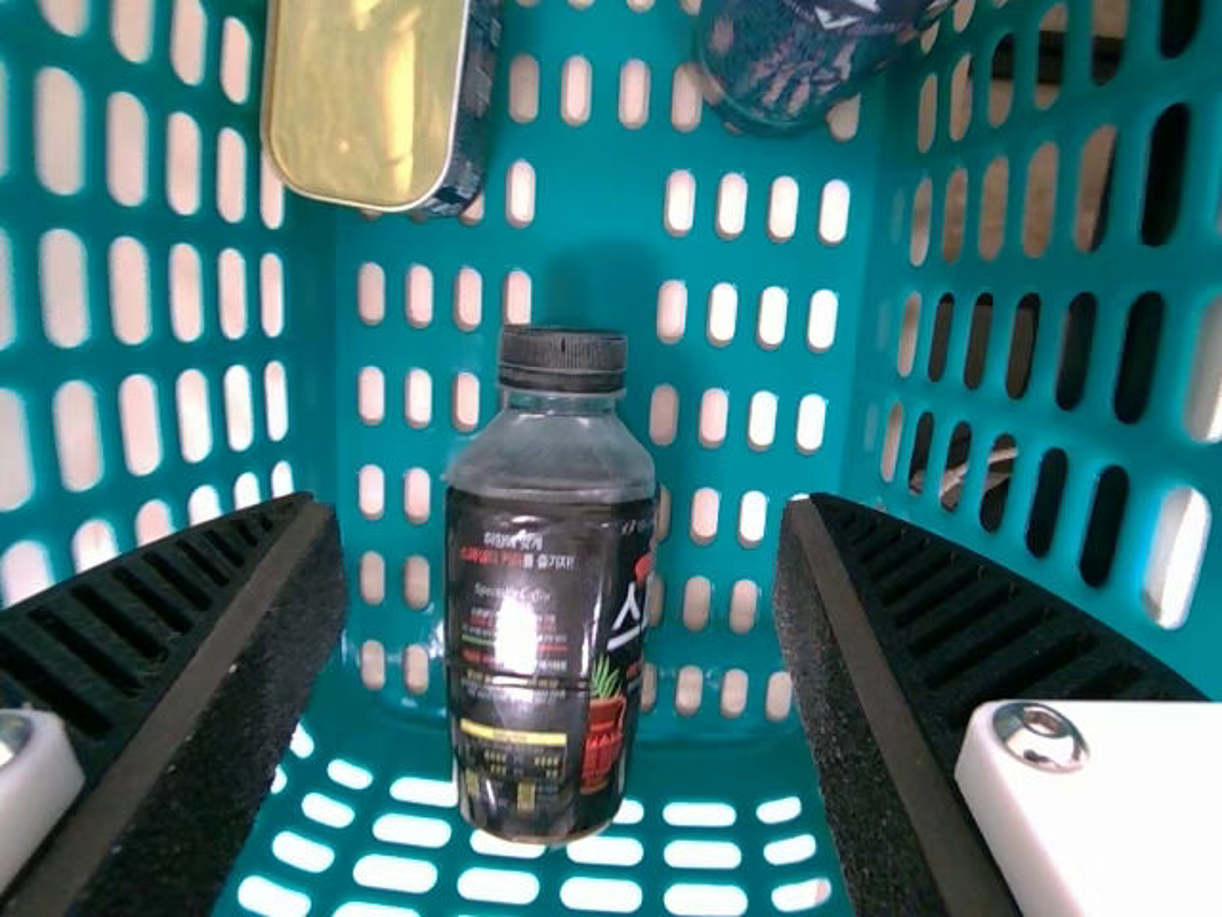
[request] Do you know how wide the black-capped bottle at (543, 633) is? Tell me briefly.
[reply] Best guess: 6.0 centimetres.
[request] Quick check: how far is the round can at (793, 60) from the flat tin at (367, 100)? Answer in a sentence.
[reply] It's about 11.8 centimetres.
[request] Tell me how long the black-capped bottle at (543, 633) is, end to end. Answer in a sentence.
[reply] My estimate is 16.2 centimetres.
